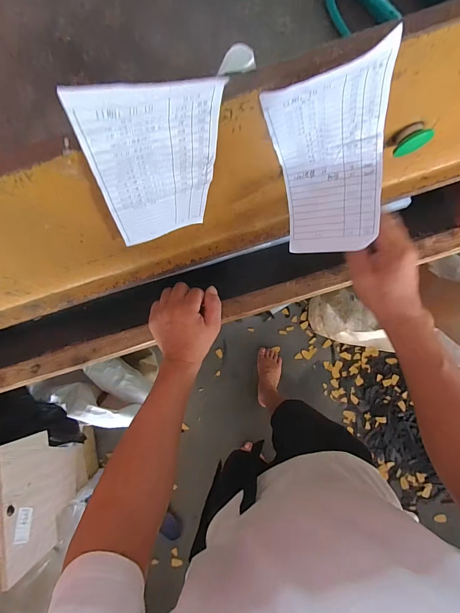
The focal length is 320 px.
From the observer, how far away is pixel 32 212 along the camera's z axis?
0.901ft

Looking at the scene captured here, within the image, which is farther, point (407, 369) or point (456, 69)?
point (407, 369)

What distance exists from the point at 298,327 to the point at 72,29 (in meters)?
1.270

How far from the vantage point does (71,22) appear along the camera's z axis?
0.245m

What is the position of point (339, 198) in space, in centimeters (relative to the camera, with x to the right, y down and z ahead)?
(11.2, -11.1, 33.0)

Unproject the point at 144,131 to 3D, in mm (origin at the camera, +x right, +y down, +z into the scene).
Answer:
(-57, -118, 216)

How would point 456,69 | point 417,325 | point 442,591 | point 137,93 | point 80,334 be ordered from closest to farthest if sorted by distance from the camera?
point 137,93
point 442,591
point 456,69
point 417,325
point 80,334

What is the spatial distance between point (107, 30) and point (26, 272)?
279mm

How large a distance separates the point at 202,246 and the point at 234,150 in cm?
20.4

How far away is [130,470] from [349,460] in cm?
42.1

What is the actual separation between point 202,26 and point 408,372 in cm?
39.8

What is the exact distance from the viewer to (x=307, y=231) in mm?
354

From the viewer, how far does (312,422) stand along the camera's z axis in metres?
0.873

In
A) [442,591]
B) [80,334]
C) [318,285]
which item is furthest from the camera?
[80,334]

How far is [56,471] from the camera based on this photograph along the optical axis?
0.922 m

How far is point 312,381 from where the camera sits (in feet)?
4.497

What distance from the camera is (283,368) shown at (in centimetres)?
138.0

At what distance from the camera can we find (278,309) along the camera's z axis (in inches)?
55.54

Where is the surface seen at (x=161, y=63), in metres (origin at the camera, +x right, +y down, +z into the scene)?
(-0.052, -0.184, 0.244)

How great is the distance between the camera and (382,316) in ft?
1.243

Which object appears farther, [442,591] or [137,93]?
[442,591]

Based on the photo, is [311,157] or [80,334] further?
[80,334]

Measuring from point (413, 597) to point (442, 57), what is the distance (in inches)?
15.48
